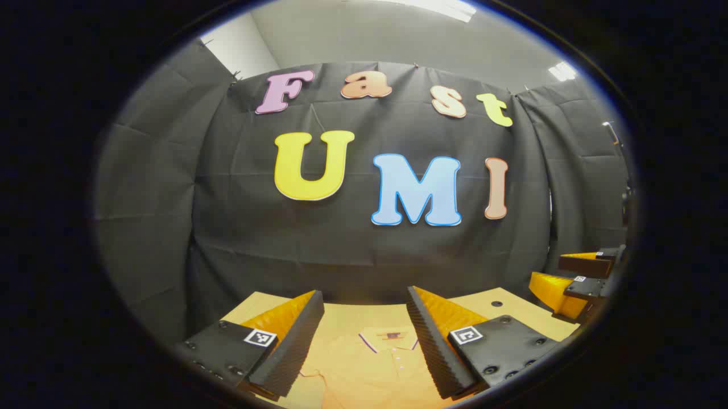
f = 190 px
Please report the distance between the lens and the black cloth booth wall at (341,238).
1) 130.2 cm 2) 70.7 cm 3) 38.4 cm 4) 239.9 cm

2)

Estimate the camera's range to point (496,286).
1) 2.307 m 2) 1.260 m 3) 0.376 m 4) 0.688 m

4)

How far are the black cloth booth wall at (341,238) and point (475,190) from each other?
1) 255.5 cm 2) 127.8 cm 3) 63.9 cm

3)

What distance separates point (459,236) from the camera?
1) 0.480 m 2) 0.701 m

2)

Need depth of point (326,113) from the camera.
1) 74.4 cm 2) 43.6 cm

1)

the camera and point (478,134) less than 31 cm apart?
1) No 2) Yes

1)

